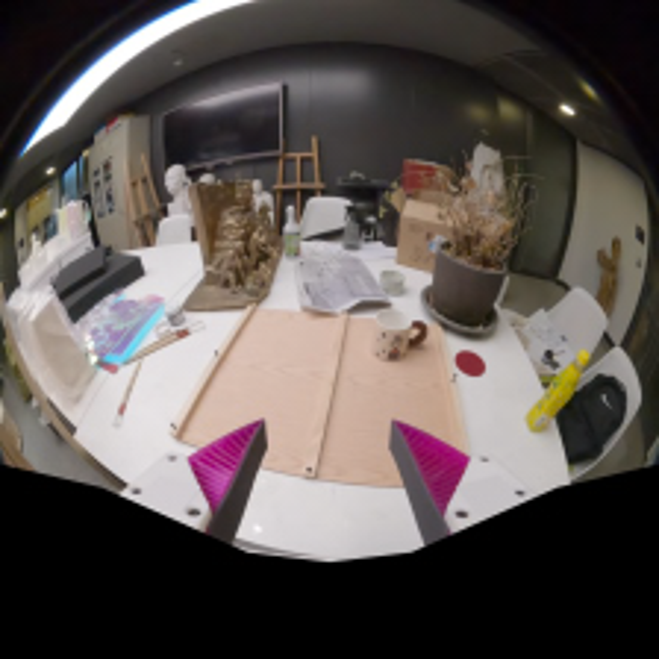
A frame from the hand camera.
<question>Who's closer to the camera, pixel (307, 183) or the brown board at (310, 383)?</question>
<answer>brown board at (310, 383)</answer>
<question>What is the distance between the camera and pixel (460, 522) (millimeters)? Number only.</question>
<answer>57</answer>
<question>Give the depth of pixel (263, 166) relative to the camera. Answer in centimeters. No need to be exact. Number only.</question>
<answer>226</answer>
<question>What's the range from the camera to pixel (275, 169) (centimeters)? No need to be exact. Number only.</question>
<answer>228</answer>
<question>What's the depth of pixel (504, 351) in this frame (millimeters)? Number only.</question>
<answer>624</answer>
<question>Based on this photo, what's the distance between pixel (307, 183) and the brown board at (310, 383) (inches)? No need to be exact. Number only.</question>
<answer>94</answer>
